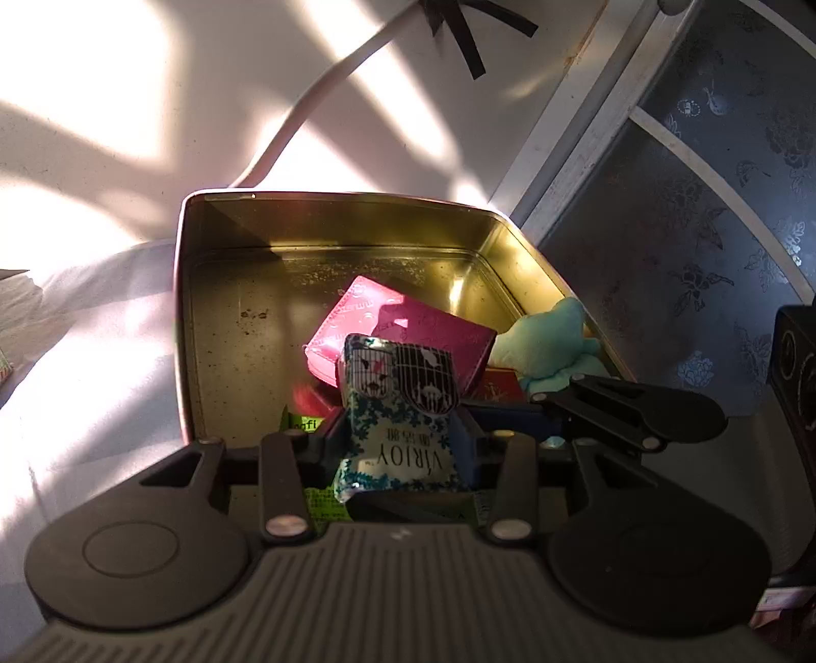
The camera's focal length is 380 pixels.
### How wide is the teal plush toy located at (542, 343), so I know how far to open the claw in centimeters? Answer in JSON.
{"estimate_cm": 4.9}

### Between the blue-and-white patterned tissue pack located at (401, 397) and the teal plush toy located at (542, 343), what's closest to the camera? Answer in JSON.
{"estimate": "blue-and-white patterned tissue pack"}

